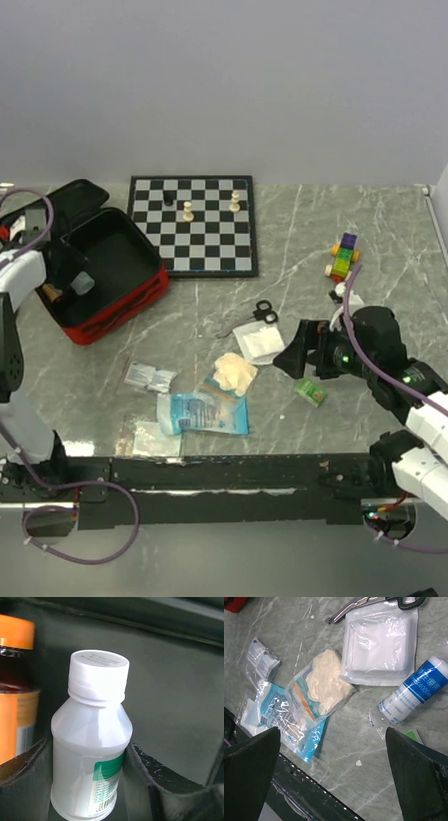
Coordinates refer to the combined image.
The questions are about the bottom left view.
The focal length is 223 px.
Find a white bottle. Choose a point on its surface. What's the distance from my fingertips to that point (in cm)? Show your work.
Where the fingertips would meet: at (90, 739), depth ≈ 14.9 cm
White bottle: at (91, 745), depth ≈ 10.9 cm
Forward = object depth - fingertip depth = 10.9 - 14.9 = -4.0 cm
Right of the fingertips ≈ 0.2 cm
Down from the fingertips ≈ -0.2 cm
Straight-line distance = √(forward² + right² + down²) = √((-4.0)² + 0.2² + (-0.2)²) = 4.0 cm
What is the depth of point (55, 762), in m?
0.126
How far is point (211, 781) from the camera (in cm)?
24.1
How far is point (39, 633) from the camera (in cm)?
15.5
